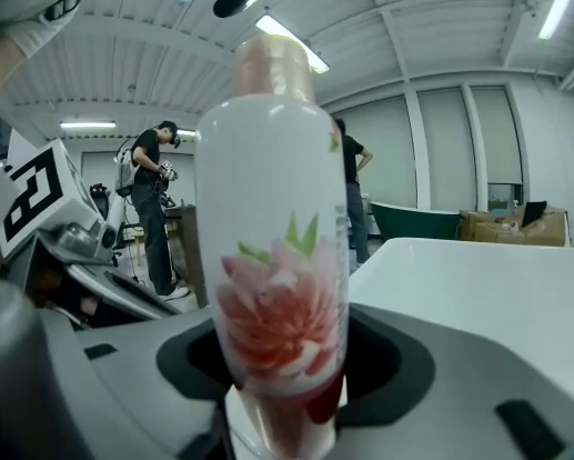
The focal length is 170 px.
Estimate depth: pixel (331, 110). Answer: 304 cm
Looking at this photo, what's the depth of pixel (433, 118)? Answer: 189 cm
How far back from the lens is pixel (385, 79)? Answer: 199 cm
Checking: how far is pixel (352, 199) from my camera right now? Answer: 147 cm
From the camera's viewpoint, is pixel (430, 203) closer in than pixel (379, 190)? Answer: Yes
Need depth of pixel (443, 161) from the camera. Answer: 197 cm
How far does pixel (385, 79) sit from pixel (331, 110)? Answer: 129 cm
